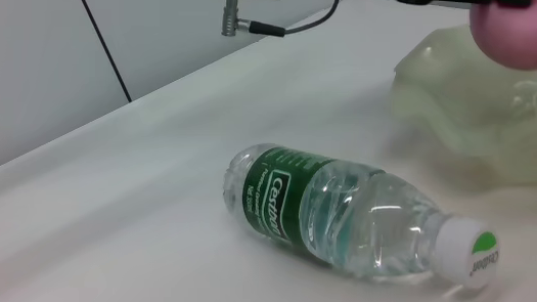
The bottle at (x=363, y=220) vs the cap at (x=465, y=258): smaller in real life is the cap.
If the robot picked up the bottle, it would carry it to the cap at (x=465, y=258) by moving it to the right in the frame.
